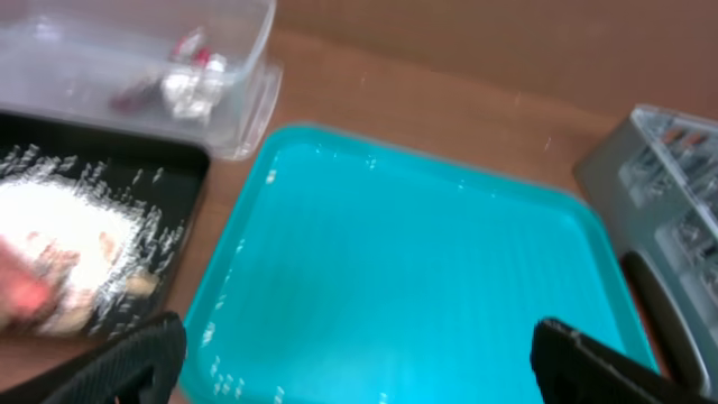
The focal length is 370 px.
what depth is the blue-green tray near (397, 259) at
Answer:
35.9 cm
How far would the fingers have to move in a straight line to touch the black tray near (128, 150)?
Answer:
34.4 cm
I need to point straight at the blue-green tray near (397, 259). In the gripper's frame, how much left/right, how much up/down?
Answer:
3.7 cm to the right, 13.5 cm down
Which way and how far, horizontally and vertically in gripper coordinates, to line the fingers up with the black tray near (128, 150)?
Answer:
22.2 cm to the left, 3.5 cm down
